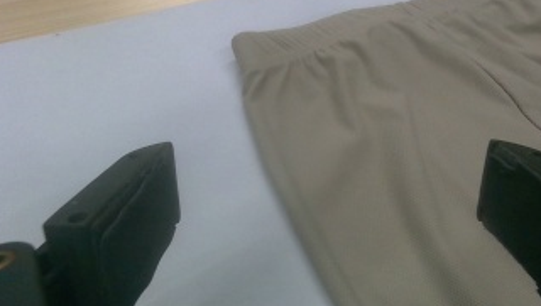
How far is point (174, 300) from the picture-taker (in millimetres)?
139

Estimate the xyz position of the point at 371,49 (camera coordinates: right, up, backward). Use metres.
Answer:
(0.060, 0.062, -0.214)

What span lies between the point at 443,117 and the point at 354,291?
0.107 m

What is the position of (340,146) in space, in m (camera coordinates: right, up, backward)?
(0.034, 0.003, -0.177)

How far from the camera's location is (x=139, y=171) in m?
0.083

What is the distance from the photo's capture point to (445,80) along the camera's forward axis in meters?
0.207

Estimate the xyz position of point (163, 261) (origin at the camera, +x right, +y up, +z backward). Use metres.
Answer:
(-0.041, -0.042, -0.146)

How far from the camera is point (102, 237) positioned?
0.067m

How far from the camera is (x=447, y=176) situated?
0.171 meters

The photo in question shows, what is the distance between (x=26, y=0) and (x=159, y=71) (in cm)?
15.1

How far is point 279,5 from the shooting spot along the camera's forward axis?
9.71 inches

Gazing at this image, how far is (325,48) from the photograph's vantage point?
212mm

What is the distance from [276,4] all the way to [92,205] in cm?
21.3

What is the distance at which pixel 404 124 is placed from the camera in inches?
7.29

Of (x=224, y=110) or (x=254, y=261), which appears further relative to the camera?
(x=224, y=110)

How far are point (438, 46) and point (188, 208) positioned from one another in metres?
0.178

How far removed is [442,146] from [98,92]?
17.8cm

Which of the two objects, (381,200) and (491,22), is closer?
(381,200)

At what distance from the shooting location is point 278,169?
0.169 m

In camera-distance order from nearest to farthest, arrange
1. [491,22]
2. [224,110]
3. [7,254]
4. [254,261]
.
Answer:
[7,254], [254,261], [224,110], [491,22]

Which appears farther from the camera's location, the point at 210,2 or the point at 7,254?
the point at 210,2

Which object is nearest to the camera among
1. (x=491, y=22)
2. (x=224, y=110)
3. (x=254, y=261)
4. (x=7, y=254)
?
(x=7, y=254)

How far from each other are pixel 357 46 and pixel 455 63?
6.2 centimetres
